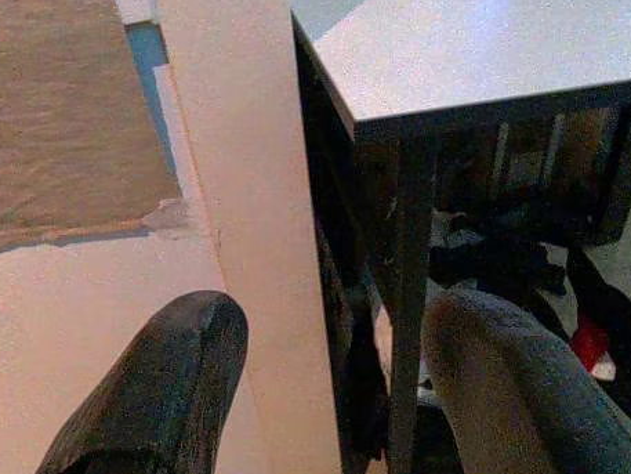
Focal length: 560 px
Question: How far do you reckon the surface at (543, 303) is from the surface at (216, 317) in millimeters? Just the number.
Answer: 819

Question: Find the distance between the surface at (489, 75) and the camera. Answer in millimeters. Just the number.
Answer: 340

Question: Give me the range from the camera to the surface at (543, 303). Answer in millimeters. Just the number.
Answer: 824

Question: How far away from the viewer does the surface at (216, 317) sit in millimeters? Just the number.
Answer: 87

Question: How much distance separates the camera from the surface at (3, 136) in millimeters? Just the number.
Answer: 387

Question: Compute the depth of the surface at (185, 32) in camera coordinates. Answer in millimeters. Just the number.
Answer: 375

Question: Is the surface at (529, 71) less than 150 millimeters out from the lens? Write 1 for yes and 0 for no.
Answer: 0

Question: the surface at (126, 359) further than 100 millimeters from cam
Write 1 for yes and 0 for no.
Answer: 0

